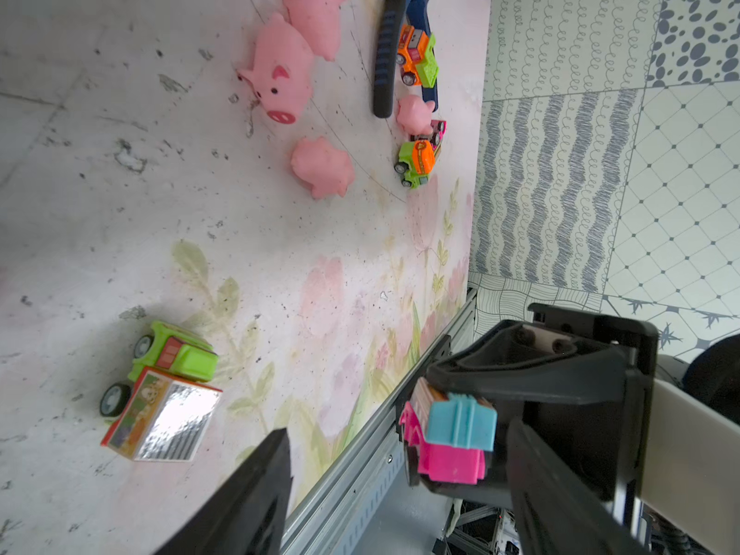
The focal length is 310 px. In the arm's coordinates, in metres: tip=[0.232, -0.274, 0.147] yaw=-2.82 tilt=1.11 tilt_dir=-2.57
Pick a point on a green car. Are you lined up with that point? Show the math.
Green car: pixel (171, 349)
Where the gripper would land if lowered vertically: (195, 361)
Offset right in the image ≈ -0.004 m
Offset up in the image ≈ 0.006 m
Image right, in the arm's axes = (cos(yaw), sin(yaw)) = (cos(-2.82), sin(-2.82)) = (-0.949, -0.316)
Image up, in the arm's axes = (-sin(yaw), cos(yaw)) = (0.316, -0.949)
Move = offset right × image right + offset up × image up = -0.004 × (-0.949, -0.316) + 0.006 × (0.316, -0.949) = (0.006, -0.004) m
New position = tip + move = (0.232, -0.274) + (0.006, -0.004) = (0.238, -0.278) m
Distance to move = √(0.006² + (-0.004)²) = 0.007 m
Lined up (within 0.02 m)? 0.007 < 0.02, so yes
